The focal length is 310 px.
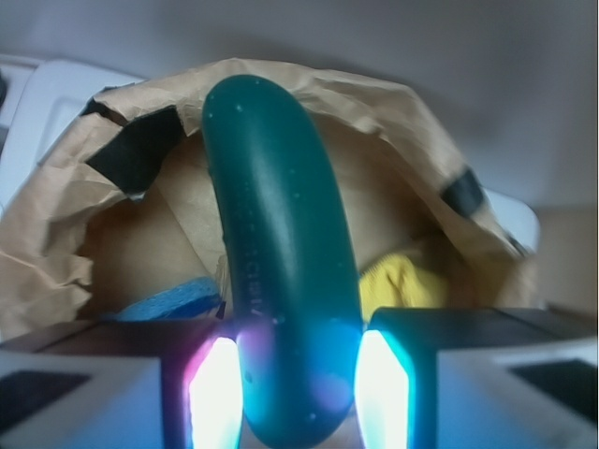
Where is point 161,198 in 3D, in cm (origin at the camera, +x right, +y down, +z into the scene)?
(-9.4, -2.3, 23.3)

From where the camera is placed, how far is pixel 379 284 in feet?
0.79

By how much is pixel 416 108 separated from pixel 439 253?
0.13 metres

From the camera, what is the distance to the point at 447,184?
6.56 inches

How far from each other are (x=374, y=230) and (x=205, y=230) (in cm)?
13.8

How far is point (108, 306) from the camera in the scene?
0.22 meters

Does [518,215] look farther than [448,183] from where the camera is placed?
Yes

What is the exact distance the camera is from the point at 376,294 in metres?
0.24

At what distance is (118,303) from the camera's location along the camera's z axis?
22.5 cm

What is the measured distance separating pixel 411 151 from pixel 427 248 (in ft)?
0.36

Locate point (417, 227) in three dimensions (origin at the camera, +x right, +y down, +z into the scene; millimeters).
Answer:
(114, -1, 262)

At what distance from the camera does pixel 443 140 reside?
172mm

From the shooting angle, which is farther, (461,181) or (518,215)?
(518,215)

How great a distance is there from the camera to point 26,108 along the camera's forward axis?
0.22 m

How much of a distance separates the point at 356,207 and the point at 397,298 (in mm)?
80

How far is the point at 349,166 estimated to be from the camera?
0.819 ft

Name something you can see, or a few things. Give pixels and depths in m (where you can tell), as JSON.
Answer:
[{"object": "paper bag", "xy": [55, 234]}, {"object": "plastic pickle", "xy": [282, 281]}, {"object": "blue sponge", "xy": [173, 302], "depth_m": 0.225}]
